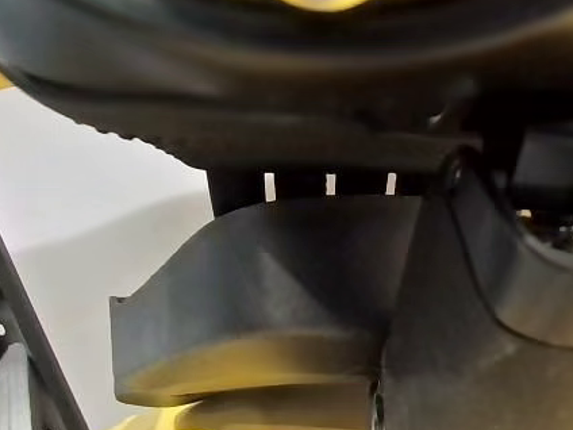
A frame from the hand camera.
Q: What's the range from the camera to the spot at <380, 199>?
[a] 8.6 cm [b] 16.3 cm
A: a
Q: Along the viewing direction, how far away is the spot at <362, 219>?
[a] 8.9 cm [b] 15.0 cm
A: a
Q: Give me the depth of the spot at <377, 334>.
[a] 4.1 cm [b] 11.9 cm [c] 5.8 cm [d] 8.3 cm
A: d
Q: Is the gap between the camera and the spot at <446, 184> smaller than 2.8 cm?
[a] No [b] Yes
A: a
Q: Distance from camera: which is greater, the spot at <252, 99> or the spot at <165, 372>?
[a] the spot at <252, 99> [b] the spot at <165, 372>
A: b
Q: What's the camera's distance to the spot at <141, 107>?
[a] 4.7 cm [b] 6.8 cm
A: b
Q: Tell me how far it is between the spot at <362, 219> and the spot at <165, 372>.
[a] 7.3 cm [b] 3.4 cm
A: a
